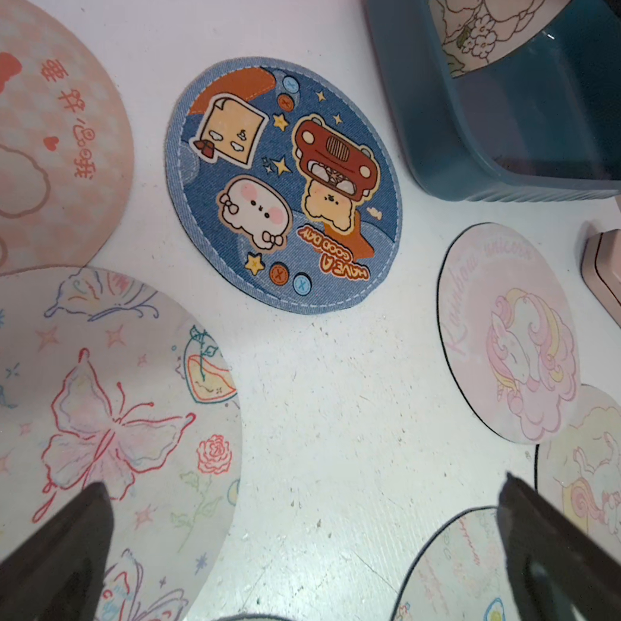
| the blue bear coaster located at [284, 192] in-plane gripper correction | left 1.0 cm; up 1.4 cm |
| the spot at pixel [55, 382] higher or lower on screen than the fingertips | higher |
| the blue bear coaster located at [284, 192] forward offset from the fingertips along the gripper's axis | 20.8 cm |
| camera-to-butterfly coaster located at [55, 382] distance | 18.9 cm |
